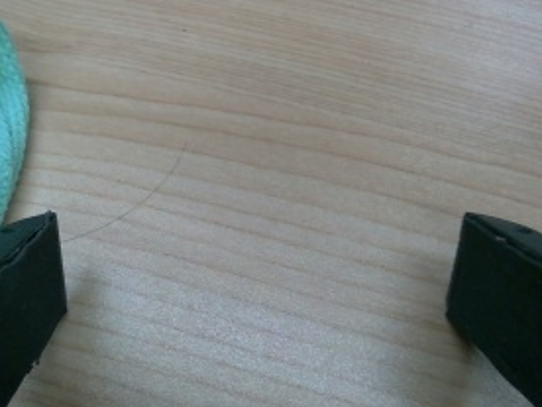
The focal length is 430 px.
Prompt: In this picture, how far from the camera is the point at (209,201)?
A. 6.0 in B. 4.2 in
Response: B.

Prompt: In this picture, how far from the camera is the point at (163,337)?
A. 2.4 in B. 1.6 in C. 3.6 in D. 1.0 in
Response: C.

Prompt: In this picture, how far from the camera is the point at (523,337)?
A. 1.6 in B. 2.9 in
Response: B.

Prompt: In this picture, how far from the camera is the point at (277,75)?
A. 3.1 in B. 1.9 in C. 5.1 in D. 1.2 in
Response: C.

Prompt: In this picture, how far from the camera is the point at (328,266)?
A. 12.8 in B. 4.1 in C. 7.2 in
Response: B.

Prompt: In this picture, how far from the camera is the point at (464,240)?
A. 1.8 in B. 3.4 in C. 1.0 in D. 6.3 in
Response: B.

Prompt: Estimate the camera's range to the point at (425,199).
A. 1.1 in B. 4.5 in C. 2.2 in D. 0.5 in
Response: B.

